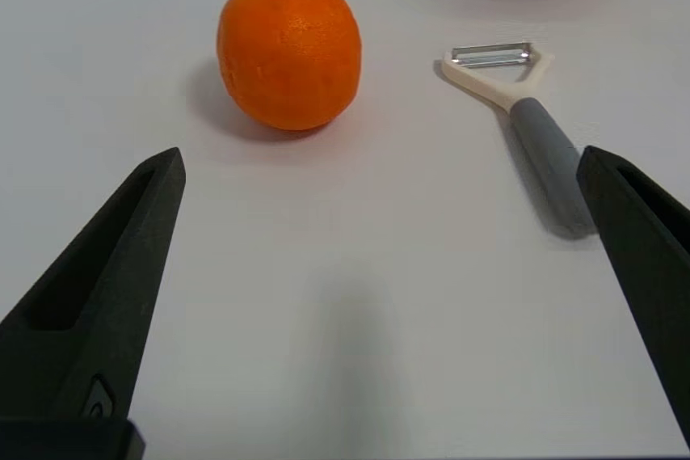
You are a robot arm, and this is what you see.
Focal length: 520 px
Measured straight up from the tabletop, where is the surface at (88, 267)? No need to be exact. 13 centimeters.
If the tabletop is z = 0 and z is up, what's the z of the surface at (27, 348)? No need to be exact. 14 centimeters.
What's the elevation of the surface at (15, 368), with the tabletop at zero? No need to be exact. 14 centimeters.
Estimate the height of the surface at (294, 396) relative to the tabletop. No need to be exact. 0 centimeters.
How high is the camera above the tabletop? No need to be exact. 20 centimeters.
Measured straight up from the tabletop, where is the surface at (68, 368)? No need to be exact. 14 centimeters.
